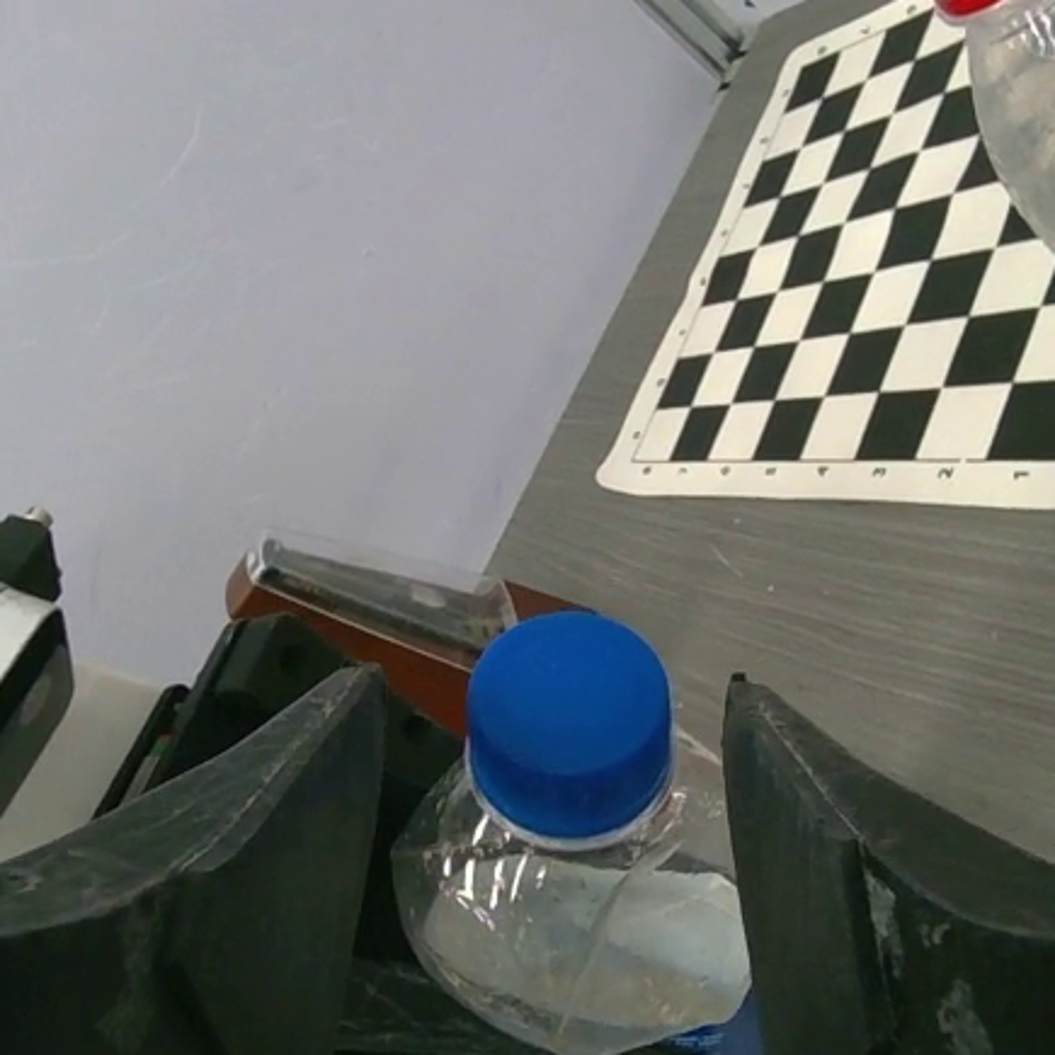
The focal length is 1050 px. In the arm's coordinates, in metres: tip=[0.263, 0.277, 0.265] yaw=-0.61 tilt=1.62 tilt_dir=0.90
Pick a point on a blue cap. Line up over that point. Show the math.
Blue cap: at (566, 680)
Where the gripper would land: (547, 703)
Offset right in the picture ≈ 0.003 m
Offset up in the picture ≈ 0.002 m
Picture right, in the arm's axes = (cos(yaw), sin(yaw)) = (cos(-0.61), sin(-0.61)) = (0.820, -0.573)
Picture up, in the arm's axes = (-sin(yaw), cos(yaw)) = (0.573, 0.820)
Move = offset right * picture right + offset up * picture up = 0.003 * (0.820, -0.573) + 0.002 * (0.573, 0.820) = (0.004, 0.000) m
New position = tip + move = (0.263, 0.277) + (0.004, 0.000) = (0.267, 0.277) m
Length of the move = sqrt(0.004^2 + 0.000^2) = 0.004 m
Lined up before moving (within 0.02 m)? 0.004 < 0.02, so yes
